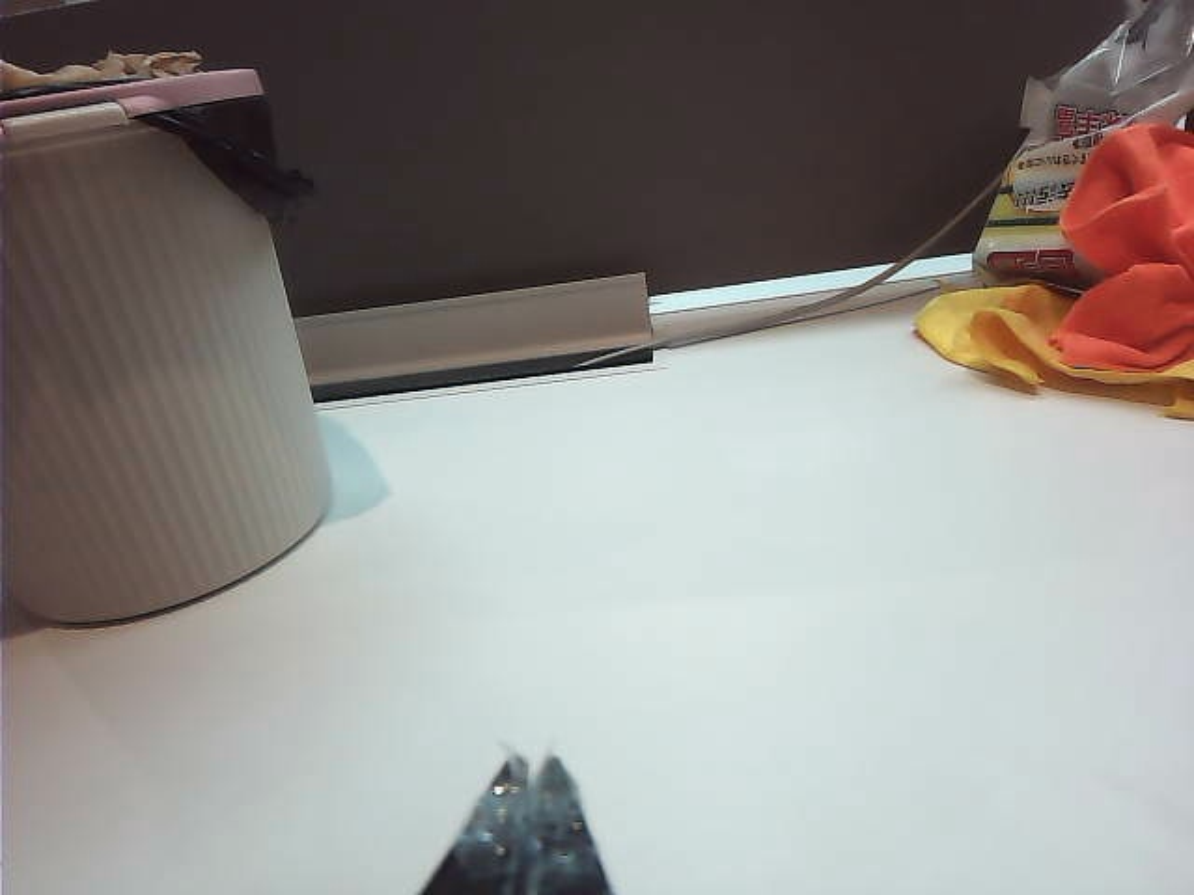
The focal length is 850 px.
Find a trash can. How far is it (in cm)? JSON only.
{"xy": [168, 465], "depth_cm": 43.9}
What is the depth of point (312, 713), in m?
0.374
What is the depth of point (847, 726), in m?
0.322
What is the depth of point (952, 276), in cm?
79.9
